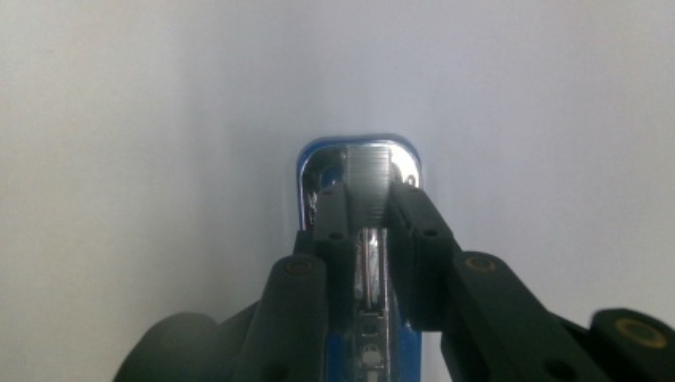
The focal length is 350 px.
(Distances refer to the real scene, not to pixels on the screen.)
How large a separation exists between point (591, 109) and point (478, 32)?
2.59 inches

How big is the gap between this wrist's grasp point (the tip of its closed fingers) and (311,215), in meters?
0.044

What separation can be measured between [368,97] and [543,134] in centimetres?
8.6

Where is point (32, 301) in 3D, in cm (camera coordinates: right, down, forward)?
(-15.4, 5.6, 17.4)

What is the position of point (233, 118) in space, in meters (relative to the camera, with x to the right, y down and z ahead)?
(-0.050, -0.035, 0.166)

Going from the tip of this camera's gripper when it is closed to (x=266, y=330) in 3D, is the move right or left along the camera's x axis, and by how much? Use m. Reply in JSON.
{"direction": "left", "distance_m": 0.020}

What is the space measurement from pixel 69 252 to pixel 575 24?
26.9 cm

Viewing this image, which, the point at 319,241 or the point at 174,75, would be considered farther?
the point at 174,75

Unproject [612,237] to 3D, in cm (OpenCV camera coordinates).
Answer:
(13.6, 2.4, 17.0)

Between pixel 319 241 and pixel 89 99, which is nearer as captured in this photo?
pixel 319 241

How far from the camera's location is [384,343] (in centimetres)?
13.1

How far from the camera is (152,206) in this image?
0.557ft

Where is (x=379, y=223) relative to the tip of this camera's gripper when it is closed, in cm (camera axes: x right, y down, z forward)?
(0.5, 0.4, 0.3)

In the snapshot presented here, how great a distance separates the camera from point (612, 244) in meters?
0.170

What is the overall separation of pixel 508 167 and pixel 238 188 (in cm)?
13.2

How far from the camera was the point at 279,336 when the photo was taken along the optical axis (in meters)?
0.054

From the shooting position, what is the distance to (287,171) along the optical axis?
0.168 meters

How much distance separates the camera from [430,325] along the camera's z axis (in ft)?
0.264

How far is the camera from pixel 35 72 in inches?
6.47

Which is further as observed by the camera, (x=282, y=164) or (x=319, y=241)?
(x=282, y=164)

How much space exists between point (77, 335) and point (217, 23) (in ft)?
0.563

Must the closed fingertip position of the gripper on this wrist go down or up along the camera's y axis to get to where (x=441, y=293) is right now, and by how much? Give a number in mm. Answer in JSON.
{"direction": "down", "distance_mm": 17}

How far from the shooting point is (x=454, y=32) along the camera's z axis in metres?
0.162

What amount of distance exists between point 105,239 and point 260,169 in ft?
0.280

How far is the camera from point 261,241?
0.171 meters
